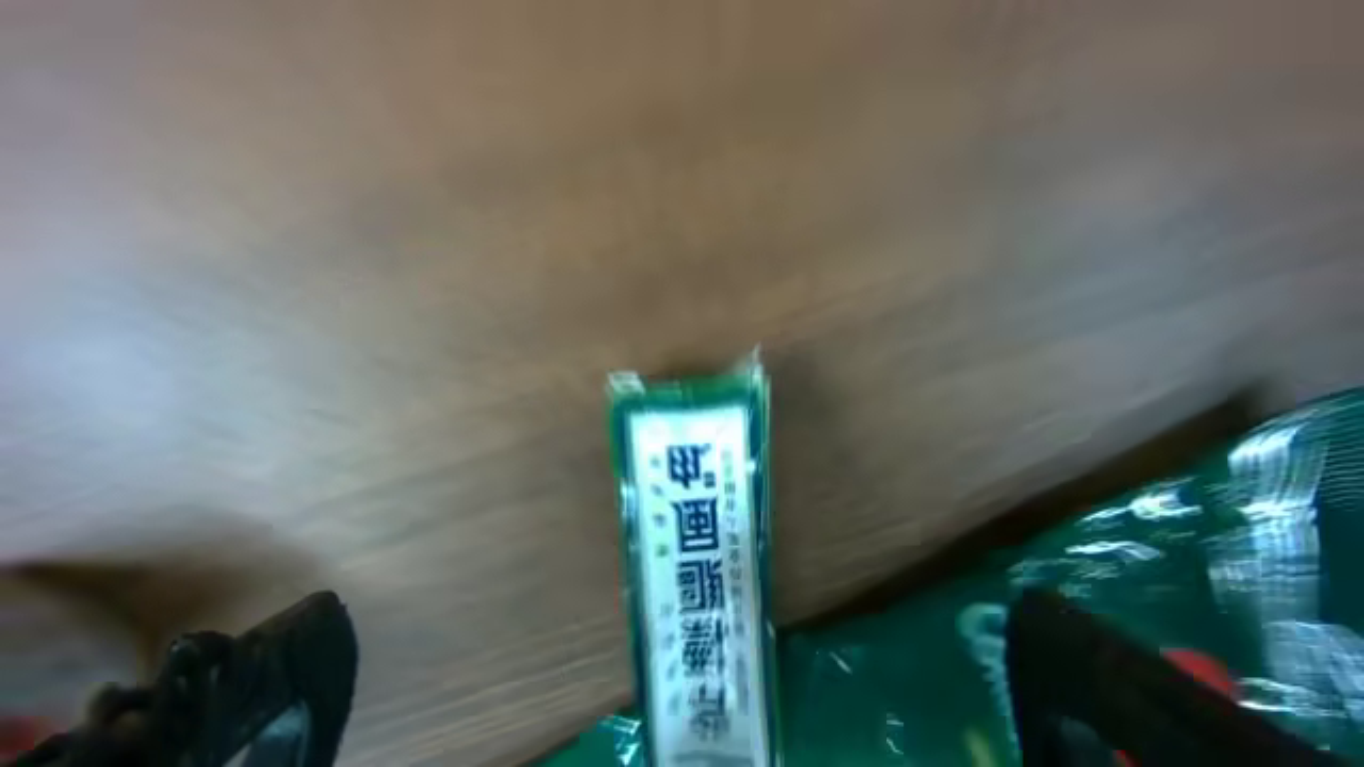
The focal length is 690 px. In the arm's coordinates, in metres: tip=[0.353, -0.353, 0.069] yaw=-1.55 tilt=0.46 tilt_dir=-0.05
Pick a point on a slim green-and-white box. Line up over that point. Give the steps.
Slim green-and-white box: at (687, 531)
Going straight down, the gripper lands at: (671, 558)
Gap right in the image ≈ 0.003 m
Gap up in the image ≈ 0.005 m
Image right, in the arm's axes = (cos(yaw), sin(yaw)) = (cos(-1.55), sin(-1.55)) = (0.021, -1.000)
Image up, in the arm's axes = (-sin(yaw), cos(yaw)) = (1.000, 0.021)
Move = gap right × image right + gap up × image up = 0.003 × (0.021, -1.000) + 0.005 × (1.000, 0.021) = (0.005, -0.003) m
New position = tip + move = (0.353, -0.353) + (0.005, -0.003) = (0.358, -0.356) m
Distance to move = √(0.005² + (-0.003)²) = 0.006 m
Lined up to begin with (within 0.02 m)? 0.006 < 0.02, so yes
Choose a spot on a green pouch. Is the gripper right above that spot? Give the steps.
Green pouch: at (1194, 576)
Going straight down, the gripper lands at: (671, 558)
Gap right in the image ≈ 0.129 m
Gap up in the image ≈ -0.012 m
Image right, in the arm's axes = (cos(yaw), sin(yaw)) = (cos(-1.55), sin(-1.55)) = (0.021, -1.000)
Image up, in the arm's axes = (-sin(yaw), cos(yaw)) = (1.000, 0.021)
Move = gap right × image right + gap up × image up = 0.129 × (0.021, -1.000) + (-0.012) × (1.000, 0.021) = (-0.009, -0.129) m
New position = tip + move = (0.353, -0.353) + (-0.009, -0.129) = (0.344, -0.482) m
Distance to move = √((-0.009)² + (-0.129)²) = 0.129 m
Lined up (within 0.02 m)? 0.129 ≥ 0.02, so no
